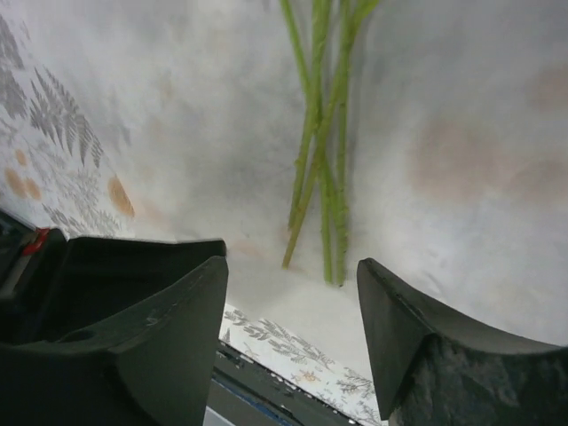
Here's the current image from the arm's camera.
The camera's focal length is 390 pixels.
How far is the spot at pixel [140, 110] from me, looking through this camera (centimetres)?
About 30.0 centimetres from the camera.
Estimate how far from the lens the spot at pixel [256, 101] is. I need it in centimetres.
Around 24.0 centimetres.
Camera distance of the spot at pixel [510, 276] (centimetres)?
Roughly 19.8 centimetres from the viewpoint.
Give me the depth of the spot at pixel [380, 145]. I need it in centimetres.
Depth: 20.8 centimetres.
